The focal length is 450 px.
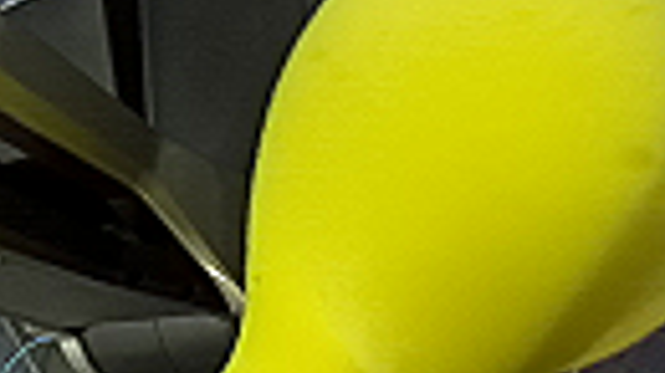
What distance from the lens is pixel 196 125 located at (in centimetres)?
41.2

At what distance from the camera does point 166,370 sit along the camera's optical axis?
28.3 cm

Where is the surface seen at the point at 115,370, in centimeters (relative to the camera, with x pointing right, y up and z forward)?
(-14.2, -12.1, 29.1)

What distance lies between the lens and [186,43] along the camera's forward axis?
42.4 centimetres

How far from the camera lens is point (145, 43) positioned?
1.437 ft

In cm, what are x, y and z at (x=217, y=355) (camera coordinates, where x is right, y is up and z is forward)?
(-6.9, -10.2, 26.7)

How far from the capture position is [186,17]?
42.6 cm

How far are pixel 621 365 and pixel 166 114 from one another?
63.3 centimetres

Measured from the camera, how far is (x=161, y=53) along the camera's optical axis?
0.433m

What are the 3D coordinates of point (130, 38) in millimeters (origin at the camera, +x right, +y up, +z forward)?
(-190, 140, 427)

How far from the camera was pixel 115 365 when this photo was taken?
11.42 inches

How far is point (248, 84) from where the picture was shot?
1.296 ft

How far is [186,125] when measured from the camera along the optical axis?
416mm

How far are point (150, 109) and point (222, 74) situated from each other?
0.082 metres
